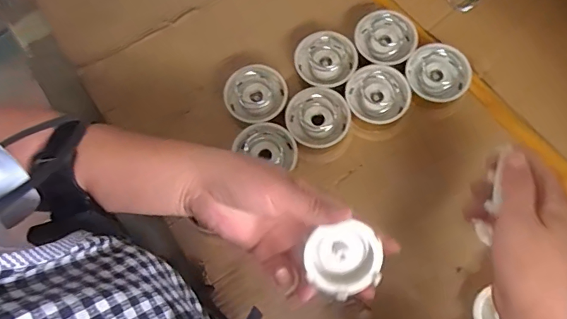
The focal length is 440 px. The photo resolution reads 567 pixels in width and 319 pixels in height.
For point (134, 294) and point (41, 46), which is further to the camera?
point (41, 46)

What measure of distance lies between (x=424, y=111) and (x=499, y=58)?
0.11m

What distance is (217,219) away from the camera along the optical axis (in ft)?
1.13

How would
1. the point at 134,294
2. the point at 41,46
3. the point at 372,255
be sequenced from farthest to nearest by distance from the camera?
the point at 41,46 → the point at 372,255 → the point at 134,294

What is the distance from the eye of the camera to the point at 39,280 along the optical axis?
247 millimetres

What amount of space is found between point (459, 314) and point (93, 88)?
1.561ft

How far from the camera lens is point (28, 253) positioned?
9.21 inches

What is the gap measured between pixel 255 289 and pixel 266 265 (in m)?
0.09

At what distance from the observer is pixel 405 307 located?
437mm

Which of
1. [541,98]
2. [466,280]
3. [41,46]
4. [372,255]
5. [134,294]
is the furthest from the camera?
[41,46]

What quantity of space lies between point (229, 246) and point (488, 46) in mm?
367

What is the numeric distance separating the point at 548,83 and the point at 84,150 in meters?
0.48

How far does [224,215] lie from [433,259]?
230 millimetres

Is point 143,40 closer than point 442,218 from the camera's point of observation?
No

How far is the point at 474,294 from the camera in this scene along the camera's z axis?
0.43 metres

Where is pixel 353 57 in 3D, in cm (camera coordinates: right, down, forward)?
(7.8, -11.3, 49.3)

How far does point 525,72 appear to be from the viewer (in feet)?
1.63

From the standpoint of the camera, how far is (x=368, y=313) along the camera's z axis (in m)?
0.44

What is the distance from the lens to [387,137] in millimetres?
488

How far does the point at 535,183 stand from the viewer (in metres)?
0.33

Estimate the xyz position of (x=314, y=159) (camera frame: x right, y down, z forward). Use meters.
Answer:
(0.033, 0.000, 0.480)

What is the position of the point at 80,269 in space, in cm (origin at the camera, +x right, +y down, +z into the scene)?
(-12.3, 6.7, 26.9)

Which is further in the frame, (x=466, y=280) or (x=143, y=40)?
(x=143, y=40)
